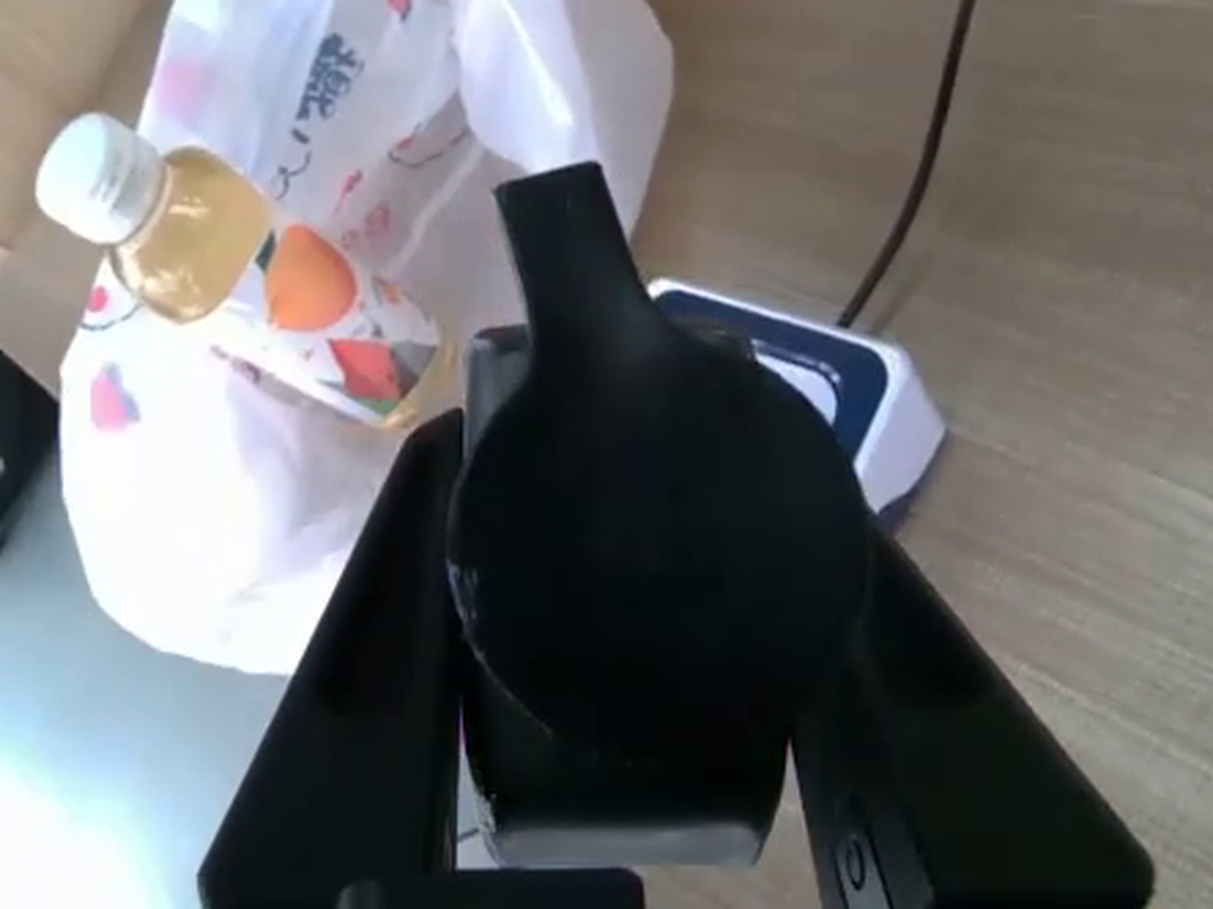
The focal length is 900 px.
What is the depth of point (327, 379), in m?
0.382
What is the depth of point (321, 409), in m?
0.412
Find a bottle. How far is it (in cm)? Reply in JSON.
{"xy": [214, 258], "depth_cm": 32.6}
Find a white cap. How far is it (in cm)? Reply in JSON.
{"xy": [99, 179], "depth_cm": 29.8}
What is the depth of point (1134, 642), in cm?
24.4
